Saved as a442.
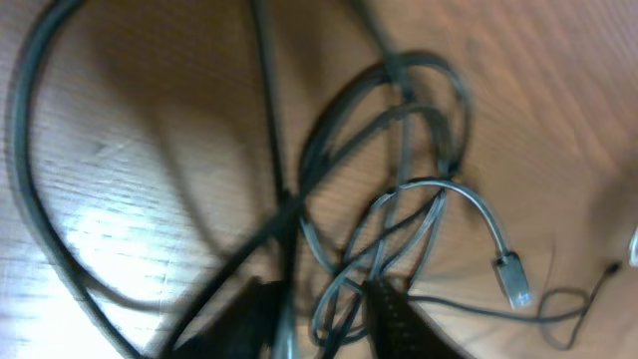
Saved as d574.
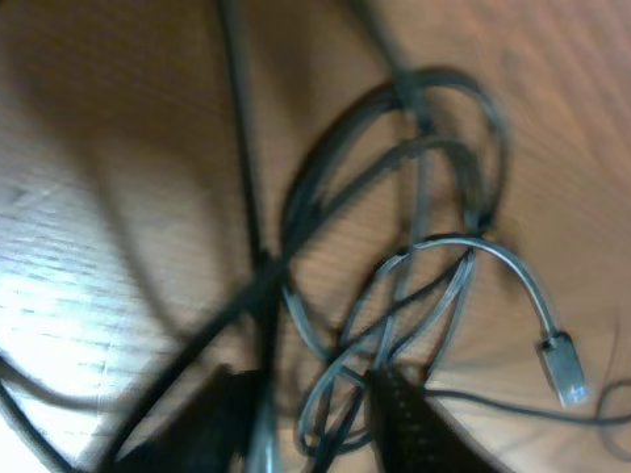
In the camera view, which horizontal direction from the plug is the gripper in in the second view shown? Left
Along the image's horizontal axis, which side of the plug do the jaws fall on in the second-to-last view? Left
